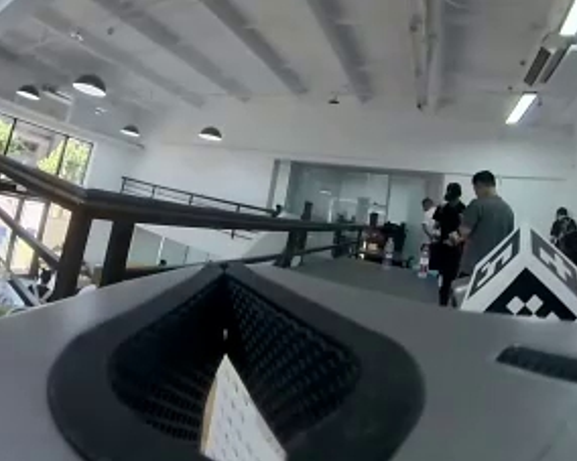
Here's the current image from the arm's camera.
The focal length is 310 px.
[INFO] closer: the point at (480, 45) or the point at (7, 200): The point at (480, 45).
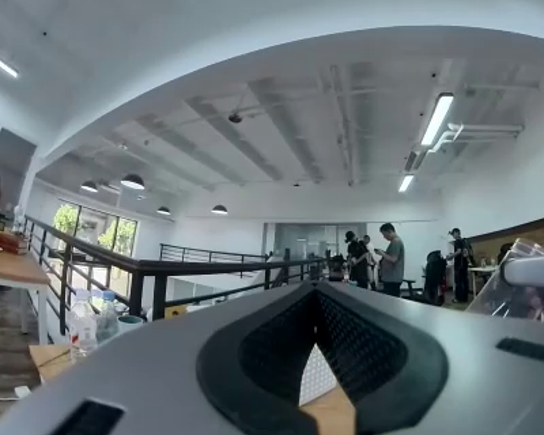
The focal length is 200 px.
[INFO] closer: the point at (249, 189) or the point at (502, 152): The point at (502, 152).
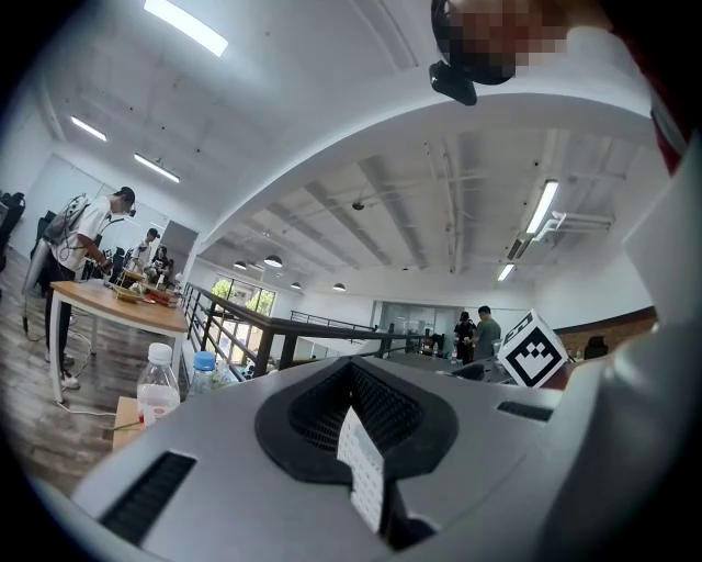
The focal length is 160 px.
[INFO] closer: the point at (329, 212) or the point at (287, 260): The point at (329, 212).
